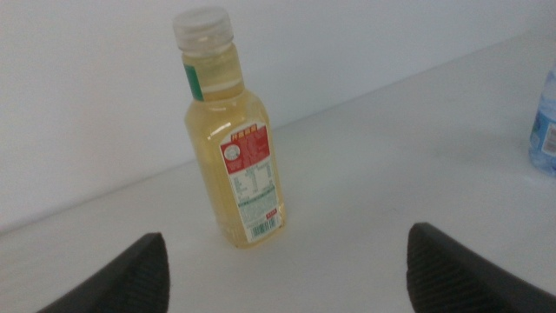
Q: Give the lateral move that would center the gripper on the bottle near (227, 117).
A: Close to 0.042 m to the left.
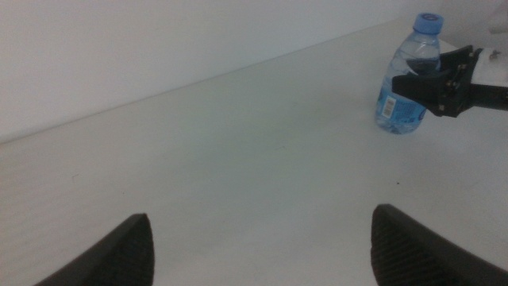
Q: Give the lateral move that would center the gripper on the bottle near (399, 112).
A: Close to 0.199 m to the right.
